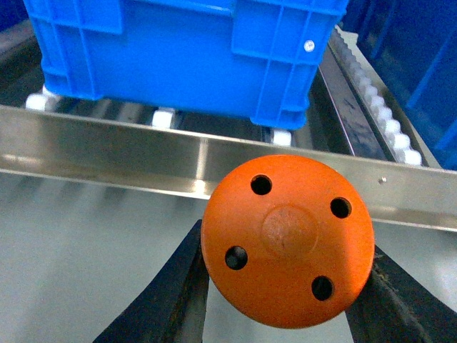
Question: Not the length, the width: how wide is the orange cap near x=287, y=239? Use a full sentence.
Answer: A grasp on the orange cap near x=287, y=239 requires a jaw opening of about 0.044 m.

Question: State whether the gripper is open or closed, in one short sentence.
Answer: The gripper is closed around the orange object.

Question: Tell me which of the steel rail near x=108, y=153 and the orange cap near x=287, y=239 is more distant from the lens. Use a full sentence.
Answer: Of the steel rail near x=108, y=153 and the orange cap near x=287, y=239, the more distant from the viewpoint is the steel rail.

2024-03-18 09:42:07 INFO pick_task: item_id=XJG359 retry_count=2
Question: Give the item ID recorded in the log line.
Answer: XJG359

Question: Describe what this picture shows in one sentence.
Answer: A round orange object with small dark holes is held by dark ribbed gripper fingers over a grey surface, with metal rails and a blue container behind it.

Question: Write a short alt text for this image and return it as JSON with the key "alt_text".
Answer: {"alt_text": "Dark ribbed gripper fingers around a round orange object with dark holes, in front of metal rails and a blue bin"}

